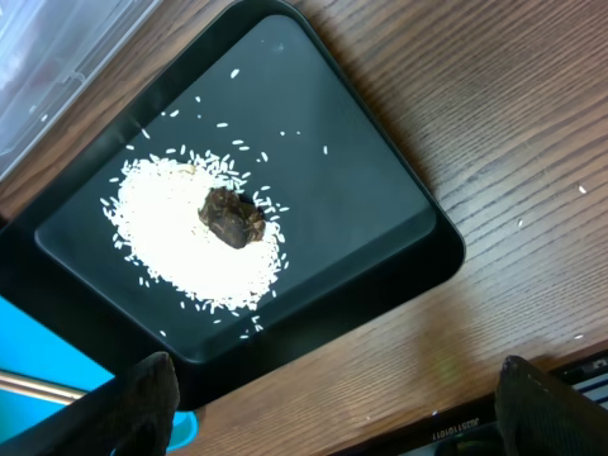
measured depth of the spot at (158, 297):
33 cm
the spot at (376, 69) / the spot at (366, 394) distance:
28 cm
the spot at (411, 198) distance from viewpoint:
26 cm
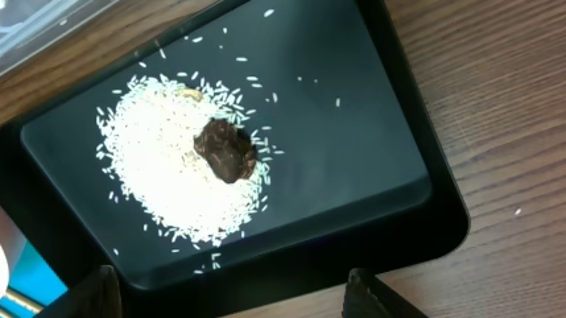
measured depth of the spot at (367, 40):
25 cm
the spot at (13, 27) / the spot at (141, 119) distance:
10 cm
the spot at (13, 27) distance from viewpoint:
24 cm
